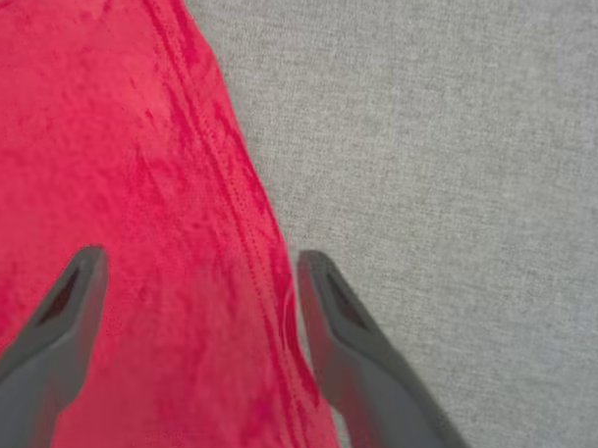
How much larger is the depth of the surface at <121, 45> than that of the surface at <378, 423>? Roughly is fine.
0.12m

What's the camera depth reading for the surface at <559, 356>? Roughly is fine.
0.21m

Camera distance of the surface at <94, 181>? Roughly is fine.
0.19m

Estimate depth: the surface at <495, 434>. Roughly is fine.
0.20m

If I'm looking through this camera, how far away is the surface at <507, 316>? Roughly is fine.
0.20m

Give the depth of the surface at <12, 68> relative to the camera. Roughly is fine.
0.19m

